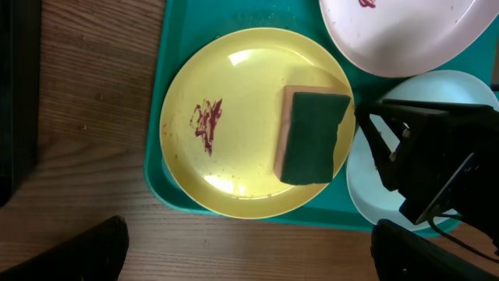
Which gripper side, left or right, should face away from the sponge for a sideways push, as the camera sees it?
Left.
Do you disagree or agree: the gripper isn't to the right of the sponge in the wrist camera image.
Agree.
